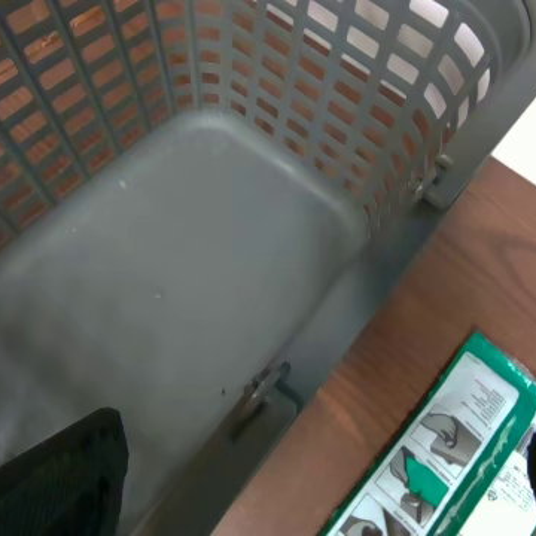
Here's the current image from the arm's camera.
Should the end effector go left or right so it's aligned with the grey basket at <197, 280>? Left.
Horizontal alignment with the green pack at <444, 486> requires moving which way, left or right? Right.
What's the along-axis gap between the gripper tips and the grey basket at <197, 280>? 31.2 cm.
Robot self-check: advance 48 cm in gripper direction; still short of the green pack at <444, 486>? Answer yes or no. No.
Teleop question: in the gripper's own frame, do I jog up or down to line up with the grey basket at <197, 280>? Down.
